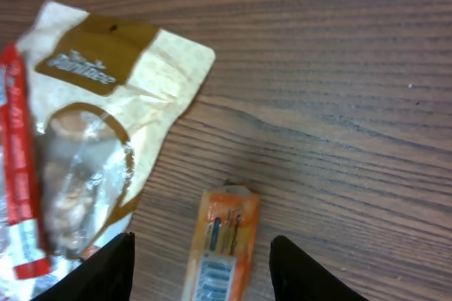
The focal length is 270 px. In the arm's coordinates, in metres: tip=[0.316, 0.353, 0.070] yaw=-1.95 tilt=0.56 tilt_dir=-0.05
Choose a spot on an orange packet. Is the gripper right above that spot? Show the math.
Orange packet: at (218, 271)
Spot straight below the gripper: (216, 233)
Gap right in the picture ≈ 0.001 m
Gap up in the picture ≈ -0.016 m
Picture right, in the arm's axes = (cos(yaw), sin(yaw)) = (cos(-1.95), sin(-1.95)) = (-0.370, -0.929)
Picture up, in the arm's axes = (-sin(yaw), cos(yaw)) = (0.929, -0.370)
Move = gap right · picture right + gap up · picture up = 0.001 · (-0.370, -0.929) + (-0.016) · (0.929, -0.370) = (-0.015, 0.005) m
Target = tip + move = (0.316, 0.353) + (-0.015, 0.005) = (0.301, 0.358) m
Length of the move = √((-0.015)² + 0.005²) = 0.016 m
Lined up (within 0.02 m)? 0.016 < 0.02, so yes
